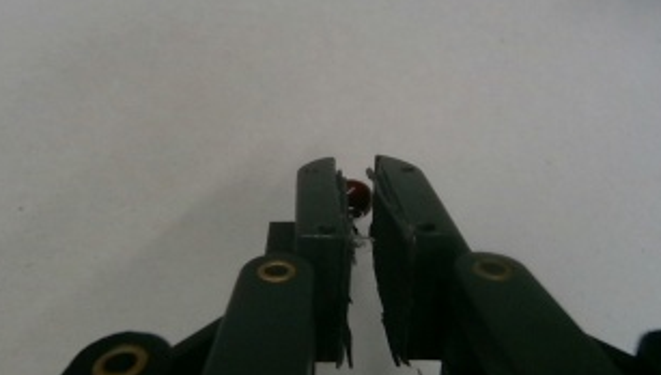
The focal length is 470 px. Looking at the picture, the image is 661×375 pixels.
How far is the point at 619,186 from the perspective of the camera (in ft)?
0.475

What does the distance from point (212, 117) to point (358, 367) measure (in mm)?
78

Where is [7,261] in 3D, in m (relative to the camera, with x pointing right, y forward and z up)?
(-0.079, 0.109, -0.018)

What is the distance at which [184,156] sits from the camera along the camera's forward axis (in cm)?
12.7

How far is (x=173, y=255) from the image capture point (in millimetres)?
116

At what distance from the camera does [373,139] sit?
0.455 feet

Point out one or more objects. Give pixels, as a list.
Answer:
- small red bead (358, 195)

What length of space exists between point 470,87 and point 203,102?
3.32 inches

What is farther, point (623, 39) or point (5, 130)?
point (623, 39)

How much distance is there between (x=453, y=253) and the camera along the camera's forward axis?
74 millimetres

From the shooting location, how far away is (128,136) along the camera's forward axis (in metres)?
0.127

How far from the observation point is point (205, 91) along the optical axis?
136 mm

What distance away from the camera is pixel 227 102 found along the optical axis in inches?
5.35

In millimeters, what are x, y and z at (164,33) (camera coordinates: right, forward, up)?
(-52, 143, 49)

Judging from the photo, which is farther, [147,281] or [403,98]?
[403,98]

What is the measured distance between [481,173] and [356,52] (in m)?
0.054

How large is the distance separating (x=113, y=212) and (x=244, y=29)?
0.071 meters

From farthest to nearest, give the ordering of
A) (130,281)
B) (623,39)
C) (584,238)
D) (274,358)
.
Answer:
(623,39)
(584,238)
(130,281)
(274,358)
